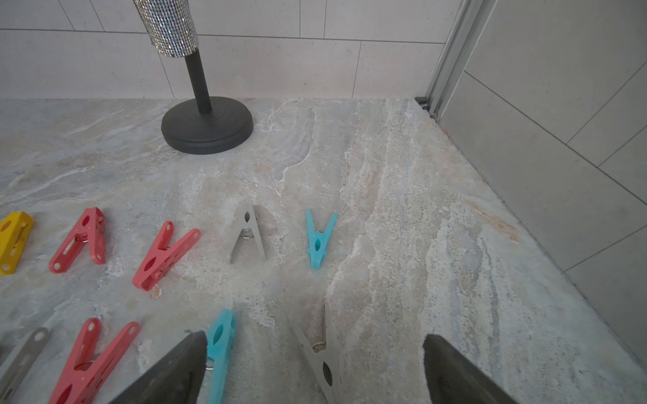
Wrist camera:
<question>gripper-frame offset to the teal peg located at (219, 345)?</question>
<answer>left 59 mm, down 43 mm and forward 29 mm</answer>
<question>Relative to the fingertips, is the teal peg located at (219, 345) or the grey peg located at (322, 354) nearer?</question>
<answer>grey peg</answer>
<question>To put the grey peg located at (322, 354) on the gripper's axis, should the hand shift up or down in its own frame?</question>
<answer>down</answer>
